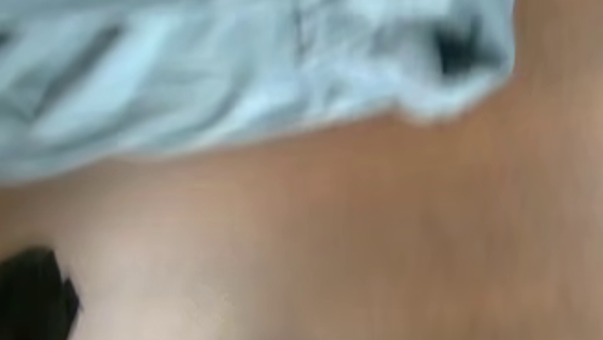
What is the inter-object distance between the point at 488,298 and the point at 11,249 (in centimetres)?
30.9

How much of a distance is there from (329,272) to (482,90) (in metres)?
0.142

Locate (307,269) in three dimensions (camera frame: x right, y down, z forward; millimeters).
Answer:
(5, 56, 352)

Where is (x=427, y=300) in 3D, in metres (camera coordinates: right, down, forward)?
(0.071, 0.072, 0.337)

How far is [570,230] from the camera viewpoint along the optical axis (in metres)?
0.290

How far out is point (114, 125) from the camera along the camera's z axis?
341 mm

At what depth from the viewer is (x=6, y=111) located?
0.363 meters

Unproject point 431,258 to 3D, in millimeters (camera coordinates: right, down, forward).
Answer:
(70, 47, 323)

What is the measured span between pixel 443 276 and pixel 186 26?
189mm

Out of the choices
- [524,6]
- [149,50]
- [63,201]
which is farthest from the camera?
[63,201]

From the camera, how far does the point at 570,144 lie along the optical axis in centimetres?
26.9

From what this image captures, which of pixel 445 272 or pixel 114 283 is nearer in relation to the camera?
pixel 445 272

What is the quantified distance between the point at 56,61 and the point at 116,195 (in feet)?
0.283

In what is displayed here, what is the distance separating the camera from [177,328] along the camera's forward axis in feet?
1.338

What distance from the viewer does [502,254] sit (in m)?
0.308

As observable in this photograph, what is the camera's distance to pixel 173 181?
13.82 inches

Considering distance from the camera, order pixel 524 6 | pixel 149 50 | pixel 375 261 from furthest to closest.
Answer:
1. pixel 375 261
2. pixel 149 50
3. pixel 524 6

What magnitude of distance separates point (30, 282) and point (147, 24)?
0.234 m

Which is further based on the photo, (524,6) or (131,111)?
(131,111)

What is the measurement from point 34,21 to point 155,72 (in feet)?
0.243

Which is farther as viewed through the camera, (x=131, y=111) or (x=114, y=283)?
(x=114, y=283)

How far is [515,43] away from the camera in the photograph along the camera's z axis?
0.255 meters

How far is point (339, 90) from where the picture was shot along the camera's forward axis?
292 mm
